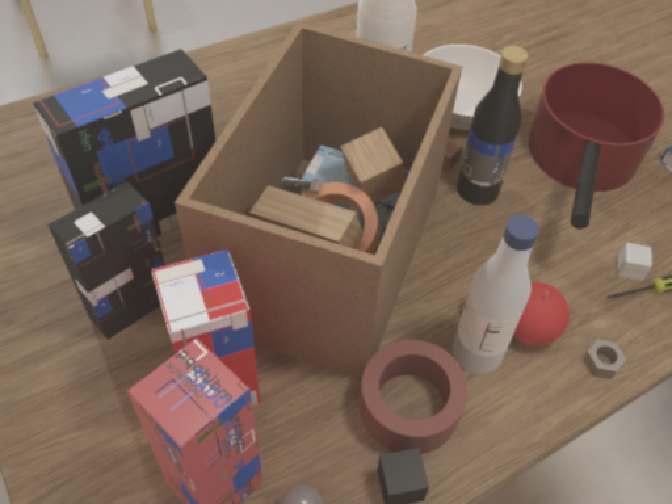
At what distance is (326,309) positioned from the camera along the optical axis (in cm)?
73.4

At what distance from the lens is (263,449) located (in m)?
0.77

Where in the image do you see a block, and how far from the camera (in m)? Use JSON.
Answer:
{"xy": [309, 217], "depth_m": 0.777}

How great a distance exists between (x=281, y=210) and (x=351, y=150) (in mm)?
112

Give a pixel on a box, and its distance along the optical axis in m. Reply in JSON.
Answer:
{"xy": [112, 257], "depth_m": 0.761}

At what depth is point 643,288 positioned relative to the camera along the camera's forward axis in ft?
2.94

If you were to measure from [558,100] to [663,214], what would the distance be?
232 millimetres

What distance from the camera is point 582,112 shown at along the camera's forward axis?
110.0cm

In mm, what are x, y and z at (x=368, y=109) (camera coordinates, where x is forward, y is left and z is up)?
(907, -40, 177)

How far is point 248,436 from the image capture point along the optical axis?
2.108ft

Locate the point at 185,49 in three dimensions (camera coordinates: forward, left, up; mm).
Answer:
(2640, 531, 721)

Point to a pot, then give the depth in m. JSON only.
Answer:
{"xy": [599, 116], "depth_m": 1.094}

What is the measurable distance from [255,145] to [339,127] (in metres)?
0.17

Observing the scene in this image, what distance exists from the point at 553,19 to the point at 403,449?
84.4cm

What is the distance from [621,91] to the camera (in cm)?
104.5

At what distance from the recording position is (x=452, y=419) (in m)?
0.74

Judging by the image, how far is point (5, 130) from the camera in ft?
3.41
